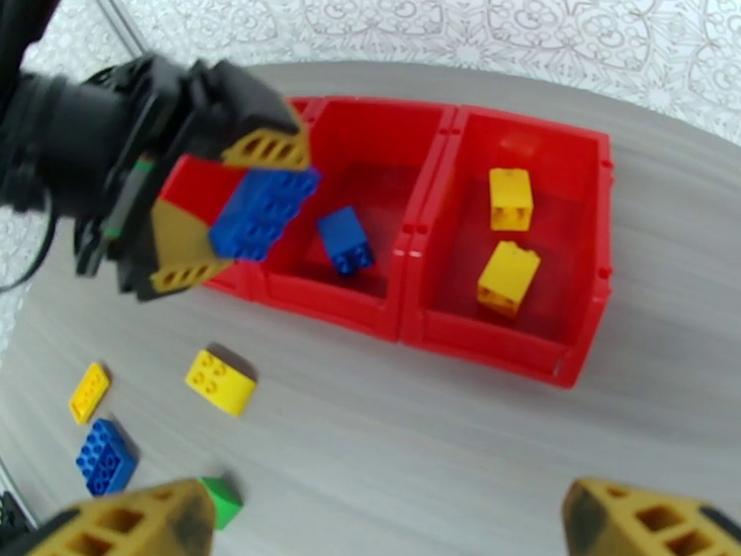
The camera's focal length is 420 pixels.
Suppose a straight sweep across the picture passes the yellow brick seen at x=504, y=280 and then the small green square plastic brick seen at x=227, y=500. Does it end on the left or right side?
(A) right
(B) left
(B) left
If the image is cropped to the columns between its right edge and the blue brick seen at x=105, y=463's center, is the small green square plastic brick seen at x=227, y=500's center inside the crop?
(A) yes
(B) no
(A) yes
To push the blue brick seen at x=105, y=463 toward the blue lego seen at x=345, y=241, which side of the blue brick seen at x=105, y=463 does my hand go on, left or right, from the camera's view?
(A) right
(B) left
(B) left
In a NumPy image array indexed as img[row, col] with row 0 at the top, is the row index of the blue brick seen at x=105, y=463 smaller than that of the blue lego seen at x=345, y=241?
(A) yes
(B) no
(B) no
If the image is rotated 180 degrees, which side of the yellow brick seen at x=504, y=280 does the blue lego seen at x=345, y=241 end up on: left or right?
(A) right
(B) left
(A) right
